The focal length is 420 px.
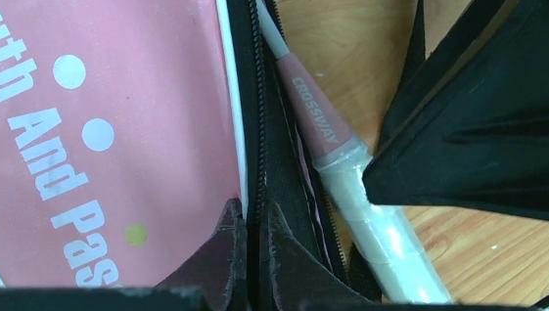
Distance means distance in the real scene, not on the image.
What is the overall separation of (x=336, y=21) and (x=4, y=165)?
6.36 inches

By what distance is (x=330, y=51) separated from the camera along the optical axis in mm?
205

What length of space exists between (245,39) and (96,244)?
107 mm

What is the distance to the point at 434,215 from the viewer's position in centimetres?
21.7

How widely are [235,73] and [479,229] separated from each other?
0.527 ft

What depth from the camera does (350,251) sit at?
0.202 m

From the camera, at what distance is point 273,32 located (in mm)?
178

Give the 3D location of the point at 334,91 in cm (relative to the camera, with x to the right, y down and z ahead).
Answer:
(2.8, -3.1, 20.6)

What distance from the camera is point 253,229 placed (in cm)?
11.7

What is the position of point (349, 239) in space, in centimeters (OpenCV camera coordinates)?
(3.5, 3.9, 20.0)

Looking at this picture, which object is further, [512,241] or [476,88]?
[512,241]

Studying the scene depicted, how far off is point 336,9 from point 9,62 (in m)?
0.148

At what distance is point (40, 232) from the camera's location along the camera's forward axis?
0.563 ft

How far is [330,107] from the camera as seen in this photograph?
0.182 m

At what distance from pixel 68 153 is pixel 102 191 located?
21 millimetres

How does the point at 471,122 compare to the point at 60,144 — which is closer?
the point at 471,122

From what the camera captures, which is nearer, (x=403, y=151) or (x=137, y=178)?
(x=403, y=151)

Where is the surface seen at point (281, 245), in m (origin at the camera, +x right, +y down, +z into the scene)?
(0.002, 0.022, 0.101)

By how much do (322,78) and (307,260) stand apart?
0.128 m

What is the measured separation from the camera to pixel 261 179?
13.0cm

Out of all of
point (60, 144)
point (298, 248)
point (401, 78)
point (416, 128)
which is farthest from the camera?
point (401, 78)

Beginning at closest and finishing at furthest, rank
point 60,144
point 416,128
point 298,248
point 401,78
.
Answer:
point 298,248, point 416,128, point 60,144, point 401,78

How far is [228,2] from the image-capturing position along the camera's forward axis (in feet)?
0.445
